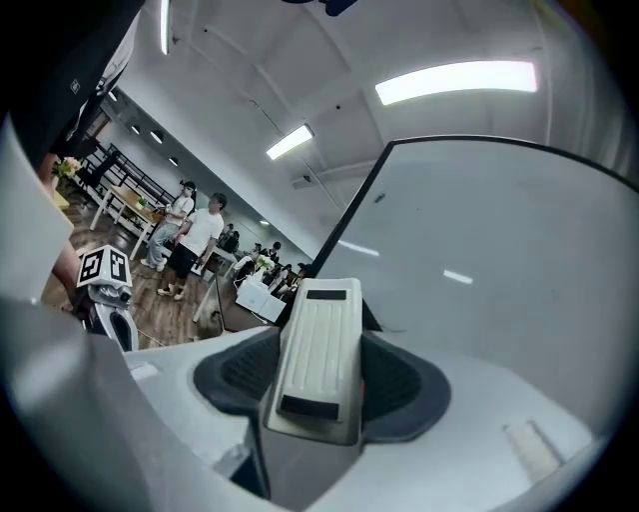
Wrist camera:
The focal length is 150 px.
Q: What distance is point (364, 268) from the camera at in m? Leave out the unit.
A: 0.206
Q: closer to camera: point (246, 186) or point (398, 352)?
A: point (398, 352)
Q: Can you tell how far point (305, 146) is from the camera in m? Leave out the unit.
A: 2.882
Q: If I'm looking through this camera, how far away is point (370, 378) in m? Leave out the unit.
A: 0.069
